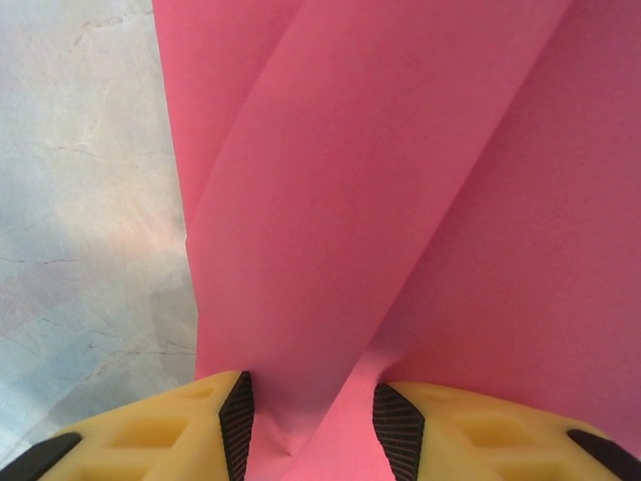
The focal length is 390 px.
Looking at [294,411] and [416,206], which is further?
[294,411]

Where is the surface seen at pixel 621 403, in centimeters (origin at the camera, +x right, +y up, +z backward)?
(5.3, -2.8, -6.8)

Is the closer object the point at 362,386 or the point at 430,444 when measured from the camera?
the point at 430,444

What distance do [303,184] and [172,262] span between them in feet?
0.149

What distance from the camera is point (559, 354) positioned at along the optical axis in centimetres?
6.9

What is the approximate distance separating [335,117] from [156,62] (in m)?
0.040

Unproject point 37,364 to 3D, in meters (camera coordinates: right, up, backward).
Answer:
(-0.110, -0.048, -0.154)

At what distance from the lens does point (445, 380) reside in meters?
0.079

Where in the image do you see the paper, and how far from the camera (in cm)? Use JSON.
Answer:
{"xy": [401, 180], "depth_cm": 6.7}

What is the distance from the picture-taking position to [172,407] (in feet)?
0.234

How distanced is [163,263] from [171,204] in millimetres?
18

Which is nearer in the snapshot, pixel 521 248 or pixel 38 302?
pixel 521 248

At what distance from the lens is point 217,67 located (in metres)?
0.073

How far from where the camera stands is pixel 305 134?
0.229 feet

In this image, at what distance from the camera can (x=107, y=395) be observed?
0.142 meters

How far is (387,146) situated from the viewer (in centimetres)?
6.6

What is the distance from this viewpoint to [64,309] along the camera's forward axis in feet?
0.424

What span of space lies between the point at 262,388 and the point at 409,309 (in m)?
0.045
